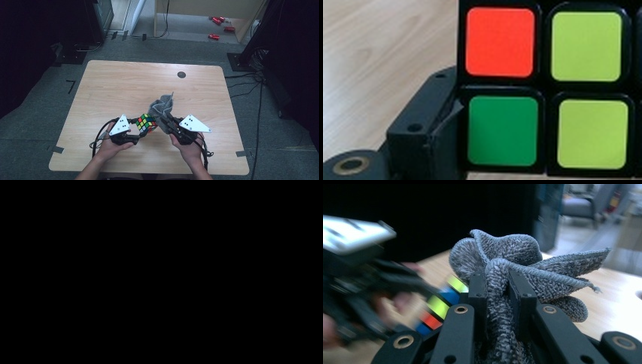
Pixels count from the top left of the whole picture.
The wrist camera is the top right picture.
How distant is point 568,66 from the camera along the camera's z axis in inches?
3.31

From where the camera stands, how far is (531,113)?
85 millimetres

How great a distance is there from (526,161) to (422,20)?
0.245 metres

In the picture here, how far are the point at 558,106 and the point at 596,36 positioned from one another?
0.71 inches

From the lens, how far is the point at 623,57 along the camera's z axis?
8.2cm

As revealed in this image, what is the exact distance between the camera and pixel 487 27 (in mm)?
88

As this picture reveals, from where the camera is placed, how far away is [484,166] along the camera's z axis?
8.9cm

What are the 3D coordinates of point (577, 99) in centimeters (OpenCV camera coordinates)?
(2.1, 0.2, 8.3)

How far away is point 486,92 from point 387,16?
0.834ft

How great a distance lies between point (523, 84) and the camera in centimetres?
8.7

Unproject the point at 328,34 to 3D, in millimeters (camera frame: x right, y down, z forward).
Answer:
(-114, -42, 312)

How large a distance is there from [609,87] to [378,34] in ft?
0.820

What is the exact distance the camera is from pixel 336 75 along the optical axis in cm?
27.3

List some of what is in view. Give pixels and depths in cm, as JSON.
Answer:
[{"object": "colour puzzle cube", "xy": [591, 41], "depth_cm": 8.3}]

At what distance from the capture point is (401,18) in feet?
1.043
